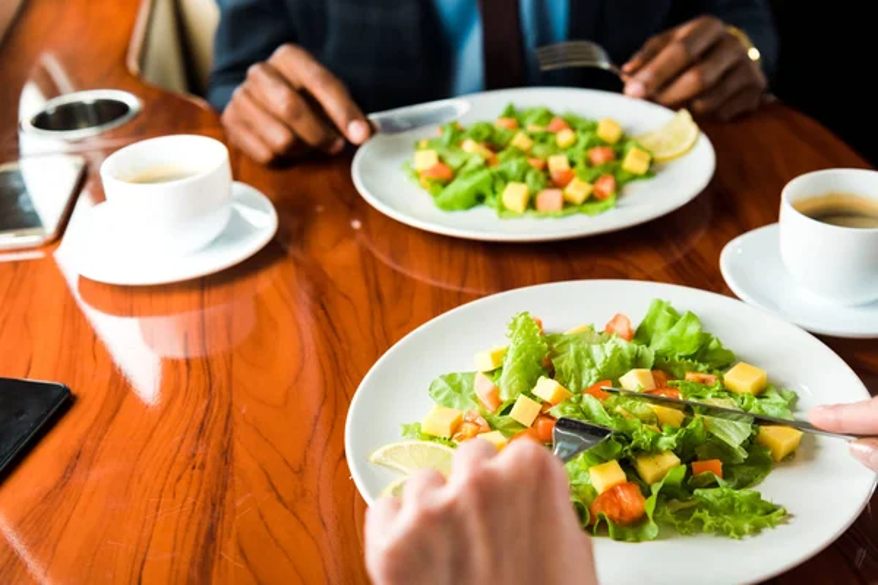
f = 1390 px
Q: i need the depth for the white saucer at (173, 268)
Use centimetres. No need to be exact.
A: 95
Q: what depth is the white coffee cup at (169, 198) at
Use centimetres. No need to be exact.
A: 94
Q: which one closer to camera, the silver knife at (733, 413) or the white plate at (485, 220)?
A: silver knife
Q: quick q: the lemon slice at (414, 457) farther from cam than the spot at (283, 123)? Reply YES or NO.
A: NO
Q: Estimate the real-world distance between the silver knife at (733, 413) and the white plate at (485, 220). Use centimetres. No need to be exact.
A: 29
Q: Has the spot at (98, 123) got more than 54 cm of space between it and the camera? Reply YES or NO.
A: YES
